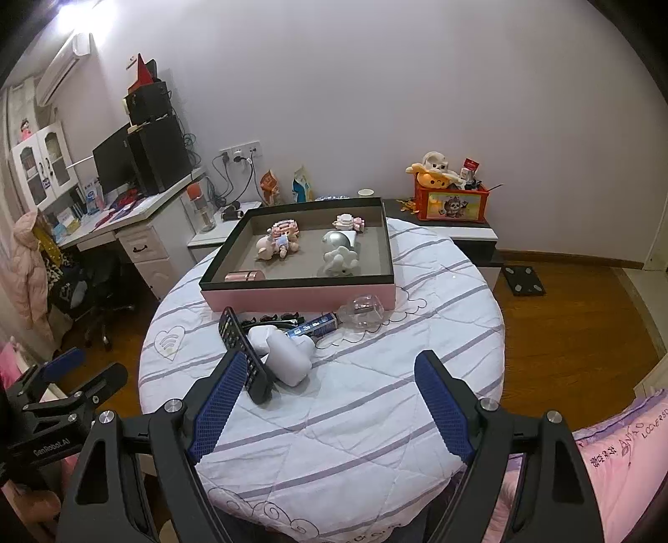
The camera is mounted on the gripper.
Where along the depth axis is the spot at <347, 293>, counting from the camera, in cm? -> Roughly 32.7cm.
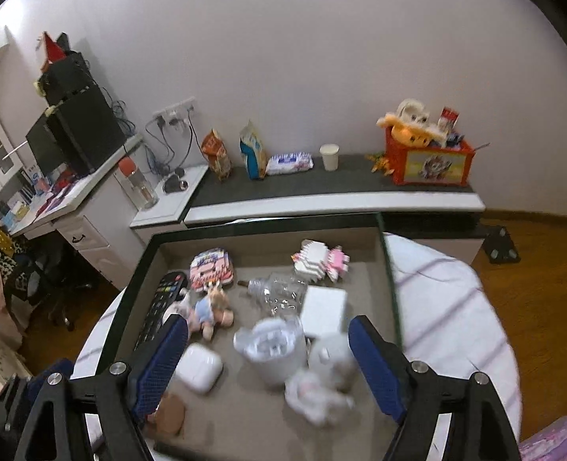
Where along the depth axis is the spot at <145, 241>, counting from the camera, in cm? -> Roughly 103.4cm.
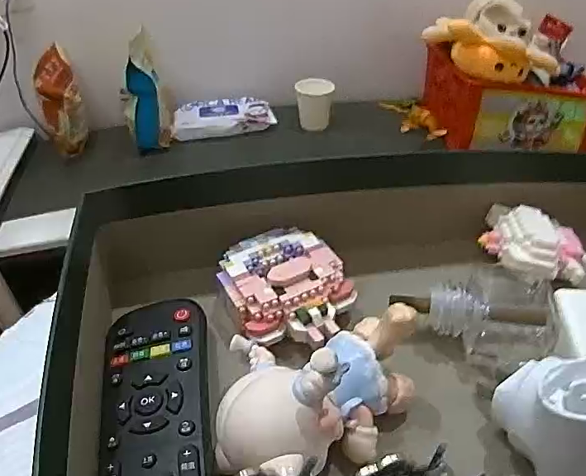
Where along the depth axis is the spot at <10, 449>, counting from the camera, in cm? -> Roughly 17.3cm.
